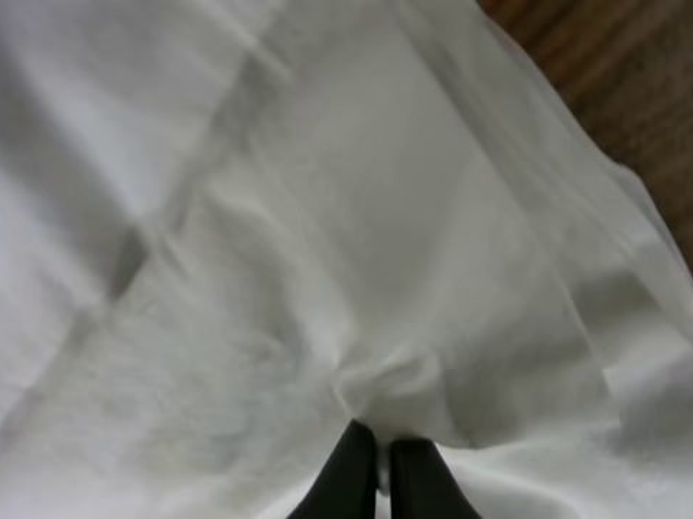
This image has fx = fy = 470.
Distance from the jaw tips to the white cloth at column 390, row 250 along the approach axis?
Approximately 0.7 centimeters.
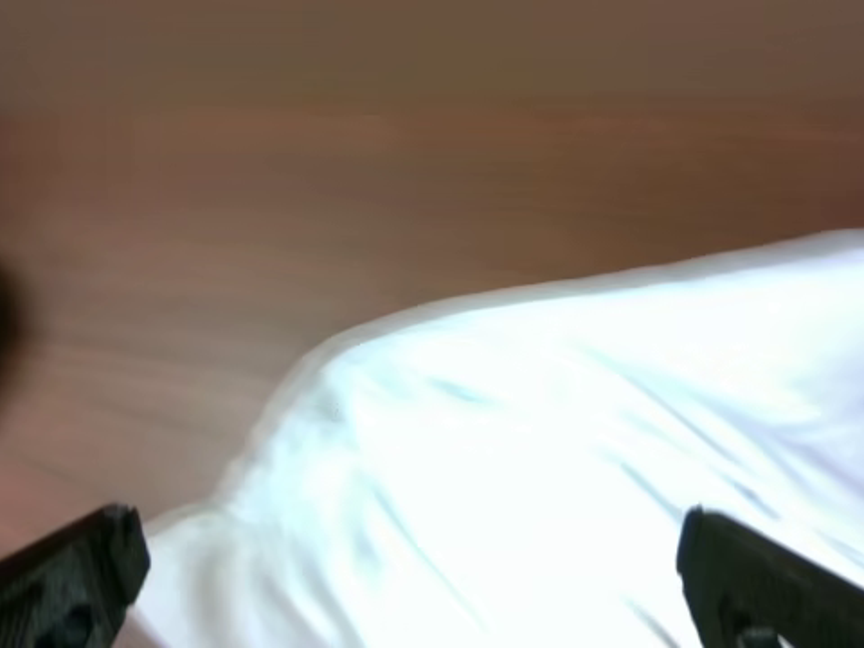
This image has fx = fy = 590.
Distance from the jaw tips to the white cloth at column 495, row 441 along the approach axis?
Approximately 17.4 centimeters.
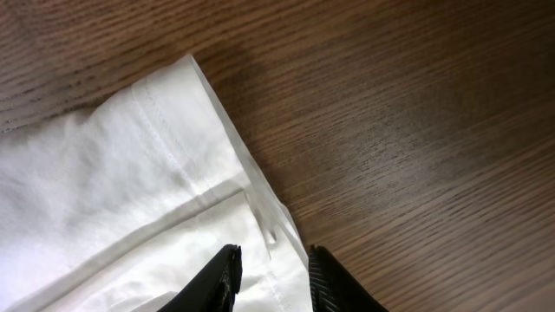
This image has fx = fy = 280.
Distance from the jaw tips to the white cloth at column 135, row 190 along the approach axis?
Approximately 4.5 centimeters.
